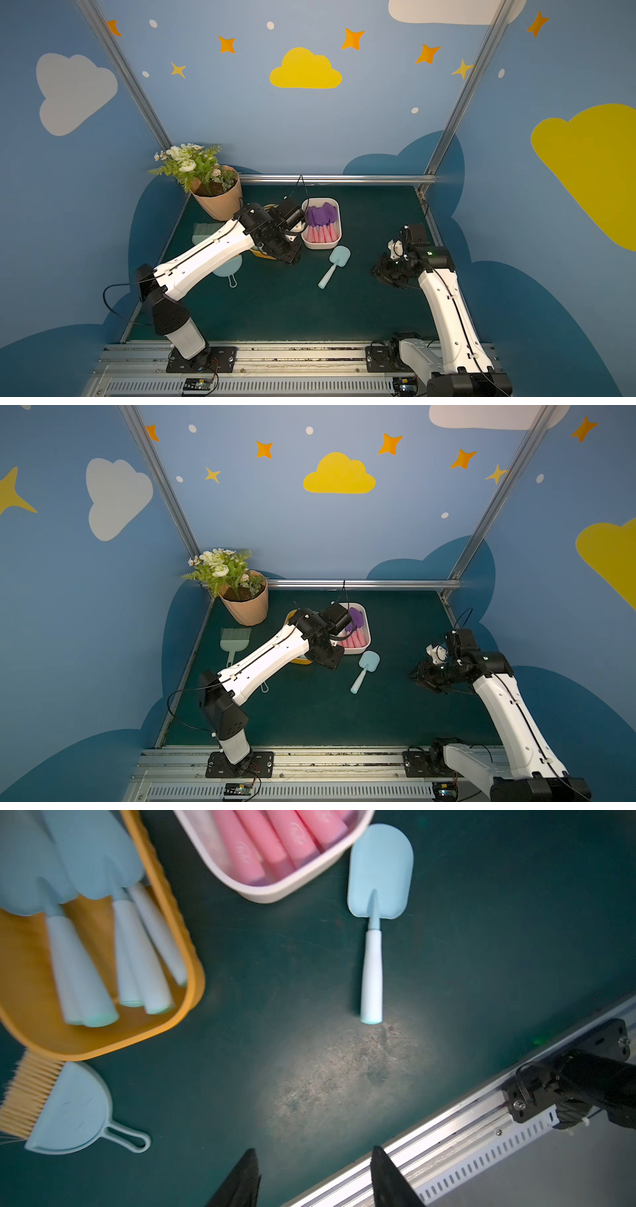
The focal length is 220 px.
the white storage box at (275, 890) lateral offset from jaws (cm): left by 3.5
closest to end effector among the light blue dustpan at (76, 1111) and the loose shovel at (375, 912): loose shovel
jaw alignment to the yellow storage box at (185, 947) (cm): left by 11.6; up by 5.2
